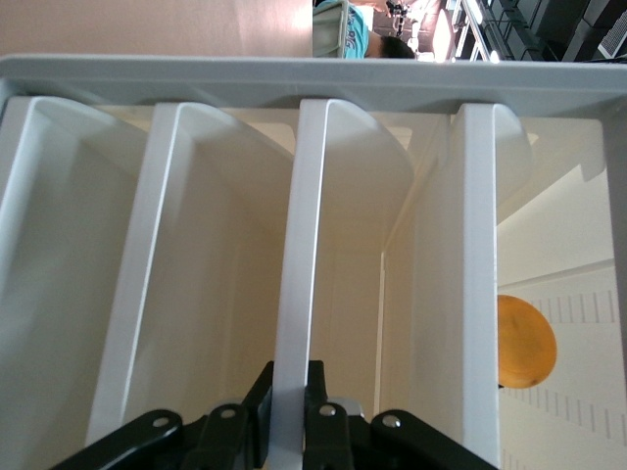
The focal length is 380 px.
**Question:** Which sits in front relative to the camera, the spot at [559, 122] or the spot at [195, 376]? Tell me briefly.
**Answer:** The spot at [559, 122], it seems.

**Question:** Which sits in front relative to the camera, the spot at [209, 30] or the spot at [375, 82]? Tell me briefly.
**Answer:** The spot at [375, 82], it seems.

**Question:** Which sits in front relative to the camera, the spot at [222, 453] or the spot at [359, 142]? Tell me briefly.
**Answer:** The spot at [222, 453], it seems.

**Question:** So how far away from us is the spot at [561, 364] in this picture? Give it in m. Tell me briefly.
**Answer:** The depth is 0.192 metres.

